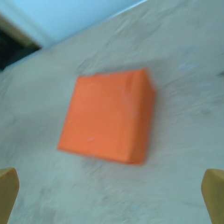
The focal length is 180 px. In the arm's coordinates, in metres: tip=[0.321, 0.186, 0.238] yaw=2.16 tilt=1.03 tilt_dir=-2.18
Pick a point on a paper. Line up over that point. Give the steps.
Paper: pixel (107, 116)
Going straight down, the gripper lands at: (190, 193)
Error right in the image ≈ -0.094 m
Error up in the image ≈ 0.113 m
Image right, in the arm's axes = (cos(yaw), sin(yaw)) = (cos(2.16), sin(2.16)) = (-0.556, 0.831)
Image up, in the arm's axes = (-sin(yaw), cos(yaw)) = (-0.831, -0.556)
Move = error right × image right + error up × image up = -0.094 × (-0.556, 0.831) + 0.113 × (-0.831, -0.556) = (-0.042, -0.141) m
New position = tip + move = (0.321, 0.186) + (-0.042, -0.141) = (0.279, 0.045) m
Distance to move = √((-0.042)² + (-0.141)²) = 0.147 m
Lined up already (within 0.02 m)? 0.147 ≥ 0.02, so no
